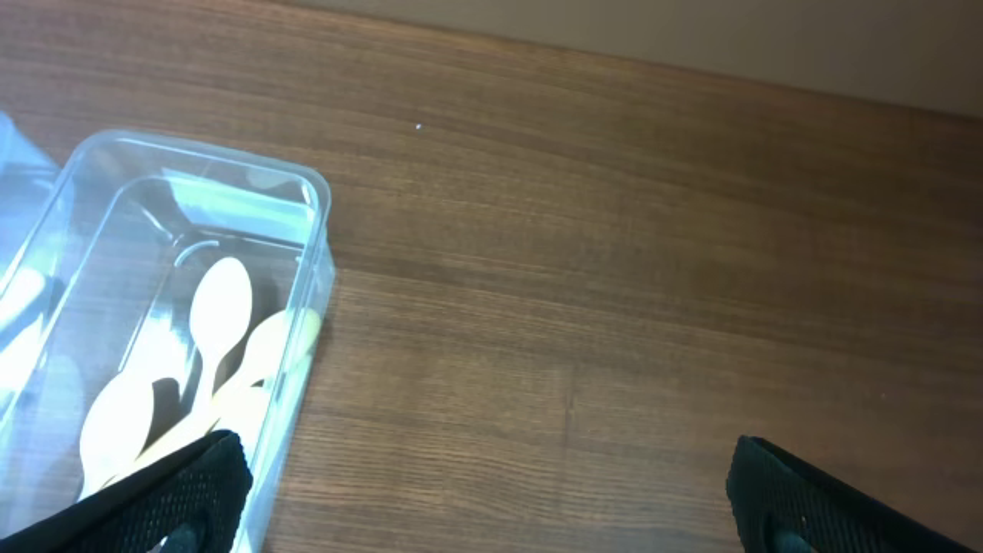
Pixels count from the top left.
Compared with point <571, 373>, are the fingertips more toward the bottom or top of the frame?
The fingertips are nearer the bottom of the frame than point <571, 373>.
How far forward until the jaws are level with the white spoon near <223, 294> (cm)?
About 20.8 cm.
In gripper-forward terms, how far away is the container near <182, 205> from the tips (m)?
Roughly 0.232 m.
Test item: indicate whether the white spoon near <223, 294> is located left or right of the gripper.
Left, no doubt.
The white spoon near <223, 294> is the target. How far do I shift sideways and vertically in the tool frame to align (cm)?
Move the gripper 16.9 cm to the left and 7.1 cm down.
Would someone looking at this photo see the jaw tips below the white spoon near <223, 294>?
Yep.
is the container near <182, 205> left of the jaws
Yep.
